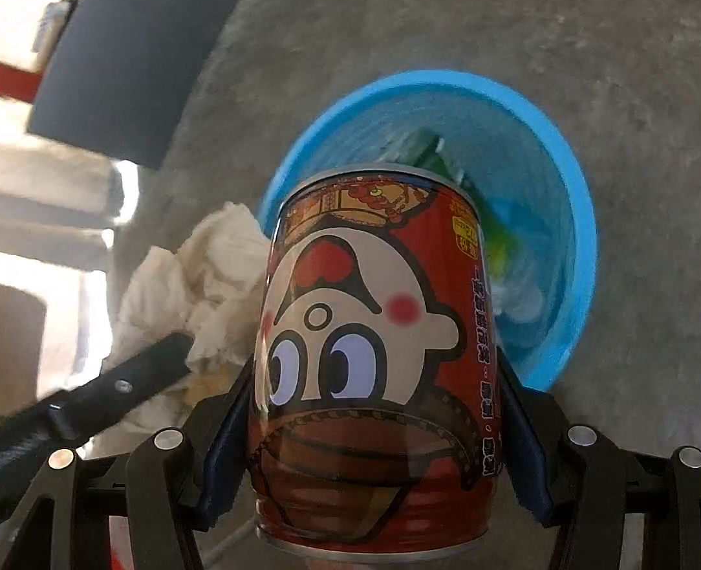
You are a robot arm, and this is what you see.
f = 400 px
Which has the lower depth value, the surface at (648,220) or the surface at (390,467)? surface at (390,467)
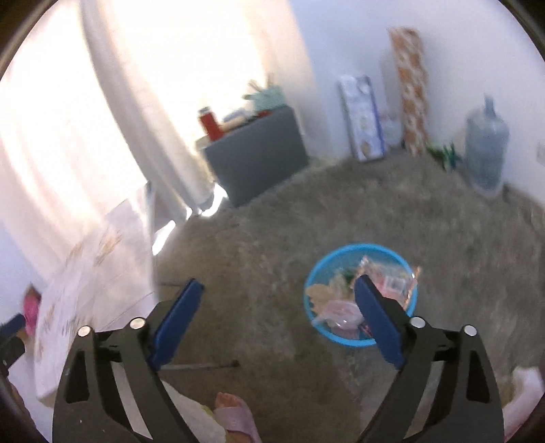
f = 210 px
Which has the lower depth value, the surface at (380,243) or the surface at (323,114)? surface at (380,243)
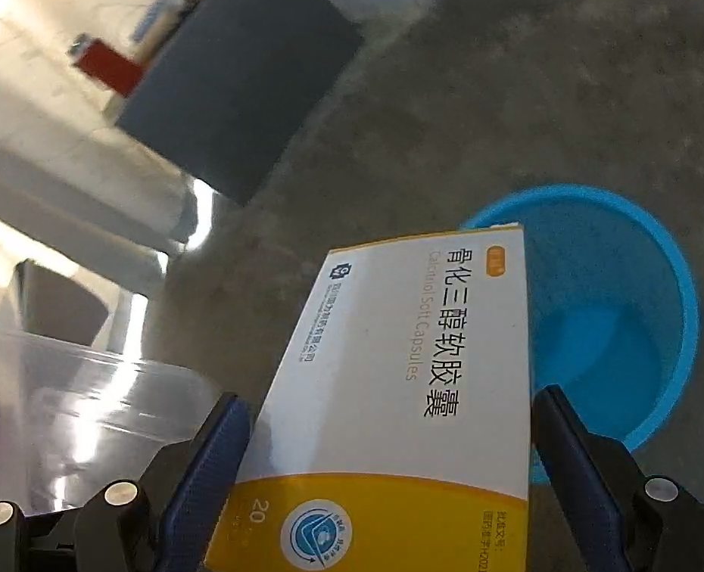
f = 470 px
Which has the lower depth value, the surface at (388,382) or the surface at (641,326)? surface at (388,382)
